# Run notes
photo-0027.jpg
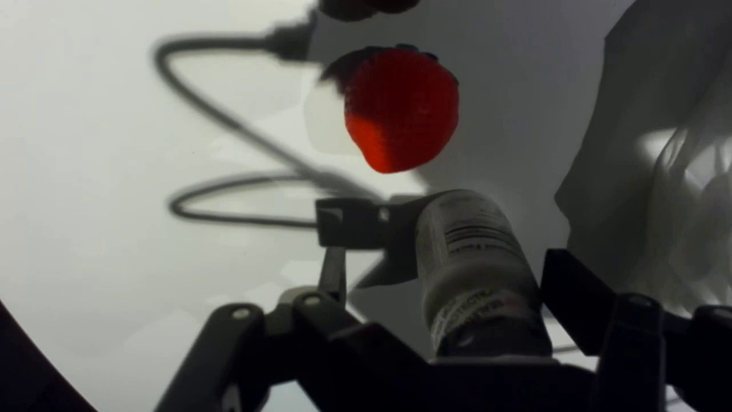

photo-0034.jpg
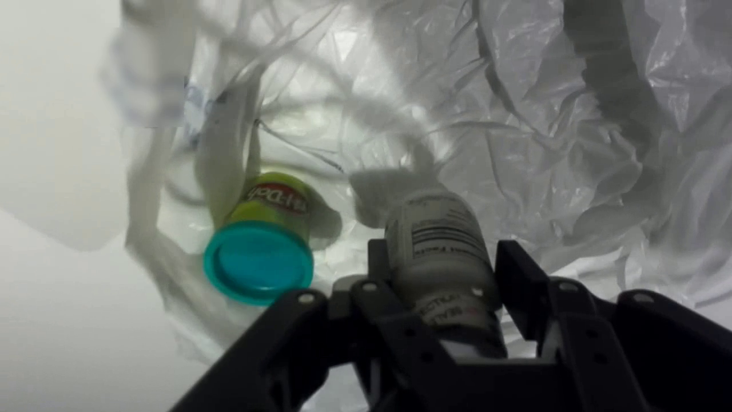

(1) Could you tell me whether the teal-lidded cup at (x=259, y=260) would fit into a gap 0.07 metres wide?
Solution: Yes
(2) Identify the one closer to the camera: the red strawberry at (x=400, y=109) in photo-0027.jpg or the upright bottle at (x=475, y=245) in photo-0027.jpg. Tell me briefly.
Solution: The red strawberry, I think.
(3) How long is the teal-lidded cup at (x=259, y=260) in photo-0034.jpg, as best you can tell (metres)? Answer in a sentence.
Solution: My estimate is 0.065 metres.
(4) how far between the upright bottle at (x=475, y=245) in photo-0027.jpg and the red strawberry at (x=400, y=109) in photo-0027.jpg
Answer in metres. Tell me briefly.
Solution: Close to 0.065 metres.
